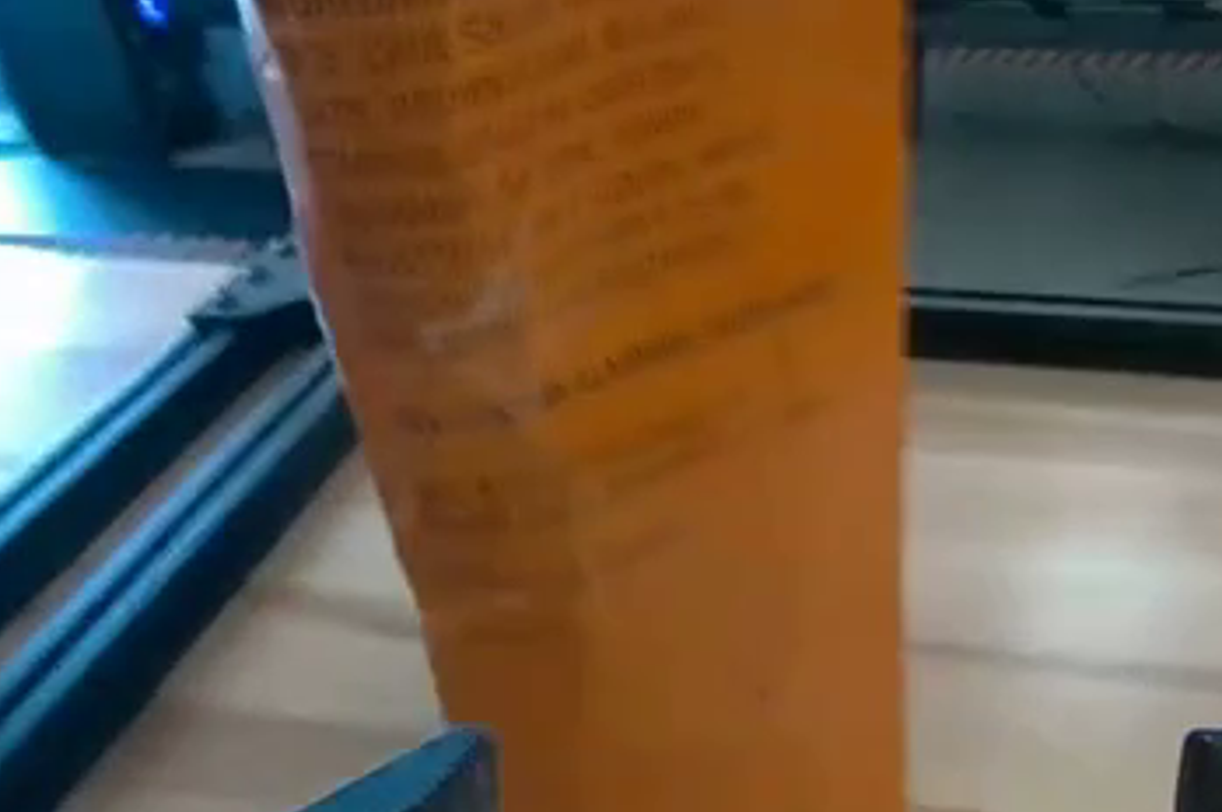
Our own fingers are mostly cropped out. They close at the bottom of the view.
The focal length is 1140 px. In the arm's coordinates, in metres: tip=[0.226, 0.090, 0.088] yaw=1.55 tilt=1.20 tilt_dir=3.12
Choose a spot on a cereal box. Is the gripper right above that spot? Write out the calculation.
Cereal box: pixel (625, 463)
Going straight down, the gripper lands: below the image
Offset right in the image ~ -0.023 m
Offset up in the image ~ 0.034 m
Image right, in the arm's axes = (cos(yaw), sin(yaw)) = (cos(1.55), sin(1.55)) = (0.021, 1.000)
Image up, in the arm's axes = (-sin(yaw), cos(yaw)) = (-1.000, 0.021)
Move = offset right * image right + offset up * image up = -0.023 * (0.021, 1.000) + 0.034 * (-1.000, 0.021) = (-0.034, -0.022) m
Goal = tip + move = (0.226, 0.090) + (-0.034, -0.022) = (0.192, 0.068) m
Distance to move = sqrt((-0.034)**2 + (-0.022)**2) = 0.040 m
Lined up (within 0.02 m)? 0.040 >= 0.02, so no
